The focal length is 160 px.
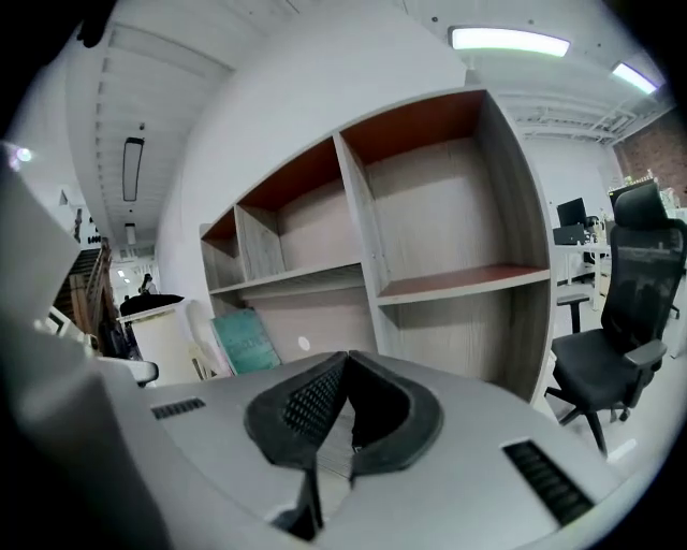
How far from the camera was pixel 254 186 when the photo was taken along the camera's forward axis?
31.1 cm

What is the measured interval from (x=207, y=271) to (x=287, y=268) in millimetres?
347

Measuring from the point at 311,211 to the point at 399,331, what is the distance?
37.4 centimetres

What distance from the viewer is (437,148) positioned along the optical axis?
0.259m

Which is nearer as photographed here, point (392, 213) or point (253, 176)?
point (392, 213)

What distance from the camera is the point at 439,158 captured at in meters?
0.262

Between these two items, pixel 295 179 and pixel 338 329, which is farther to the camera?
pixel 338 329

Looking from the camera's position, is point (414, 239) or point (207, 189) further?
point (207, 189)

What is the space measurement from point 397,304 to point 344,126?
354 mm

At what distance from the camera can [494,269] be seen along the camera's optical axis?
0.716 ft

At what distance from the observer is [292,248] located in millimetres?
458

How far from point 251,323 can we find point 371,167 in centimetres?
64.2

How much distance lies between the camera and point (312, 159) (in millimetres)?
275

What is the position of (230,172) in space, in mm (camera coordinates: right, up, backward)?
(-543, 468, -578)

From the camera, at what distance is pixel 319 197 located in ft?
1.298

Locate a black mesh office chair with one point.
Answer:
(618, 353)

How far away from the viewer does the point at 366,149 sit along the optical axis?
0.270 metres

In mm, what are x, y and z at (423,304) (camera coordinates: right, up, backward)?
(159, -65, -322)
